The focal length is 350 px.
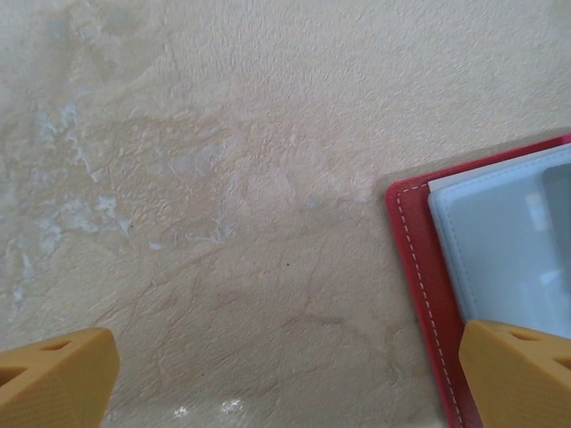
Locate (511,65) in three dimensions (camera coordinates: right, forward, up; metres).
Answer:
(0.074, 0.111, 0.047)

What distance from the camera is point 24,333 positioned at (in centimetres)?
11.0

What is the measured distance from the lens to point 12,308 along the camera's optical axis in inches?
4.33

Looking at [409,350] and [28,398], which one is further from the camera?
[409,350]

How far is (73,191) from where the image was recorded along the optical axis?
0.364ft

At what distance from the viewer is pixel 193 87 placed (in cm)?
11.2

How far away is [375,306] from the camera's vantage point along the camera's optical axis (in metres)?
0.109

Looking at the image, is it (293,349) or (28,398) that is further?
(293,349)

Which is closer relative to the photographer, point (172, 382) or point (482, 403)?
point (482, 403)

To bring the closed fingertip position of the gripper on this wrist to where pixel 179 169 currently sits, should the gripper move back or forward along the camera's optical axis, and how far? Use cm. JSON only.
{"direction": "forward", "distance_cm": 1.7}

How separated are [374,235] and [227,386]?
0.066 m

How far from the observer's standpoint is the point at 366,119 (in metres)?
0.111

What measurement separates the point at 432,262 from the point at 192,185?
78 mm

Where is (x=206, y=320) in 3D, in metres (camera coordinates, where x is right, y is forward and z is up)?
(-0.024, 0.109, -0.034)

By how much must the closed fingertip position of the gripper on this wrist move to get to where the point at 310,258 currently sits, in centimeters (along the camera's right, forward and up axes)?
(0.8, 1.6, 2.0)

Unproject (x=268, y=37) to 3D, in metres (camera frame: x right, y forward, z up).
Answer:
(-0.004, 0.112, 0.057)

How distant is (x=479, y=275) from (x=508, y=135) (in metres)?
0.047

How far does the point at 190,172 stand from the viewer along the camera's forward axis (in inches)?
4.37

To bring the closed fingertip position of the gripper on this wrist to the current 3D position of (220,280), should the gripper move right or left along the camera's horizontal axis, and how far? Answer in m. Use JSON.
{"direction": "left", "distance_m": 0.020}

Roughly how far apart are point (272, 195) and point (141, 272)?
48 mm

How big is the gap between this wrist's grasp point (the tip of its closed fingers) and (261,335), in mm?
18

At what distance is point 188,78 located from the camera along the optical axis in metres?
0.112

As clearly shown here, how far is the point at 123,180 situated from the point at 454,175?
10.4 centimetres

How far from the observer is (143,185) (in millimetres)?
111

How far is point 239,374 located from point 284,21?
0.114m
